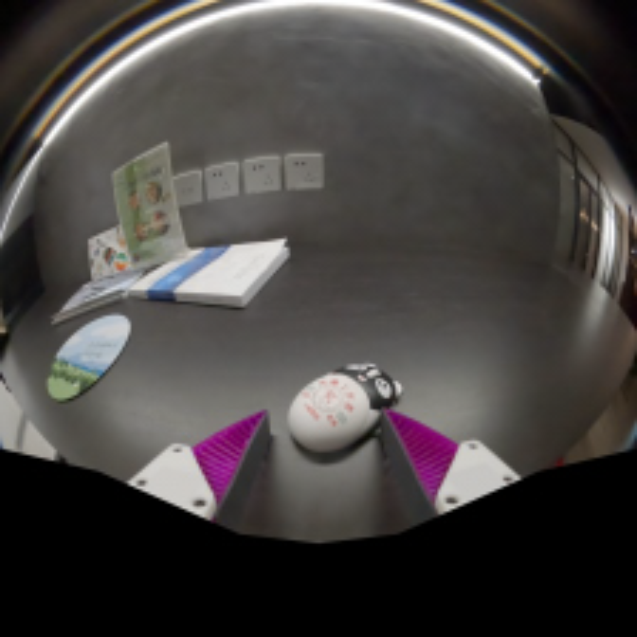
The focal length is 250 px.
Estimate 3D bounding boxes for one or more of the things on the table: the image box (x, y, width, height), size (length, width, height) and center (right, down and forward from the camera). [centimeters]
- white panda figurine: [287, 364, 114, 88], [8.9, 4.6, 4.6], [2.2, 7.1, 18.0] cm

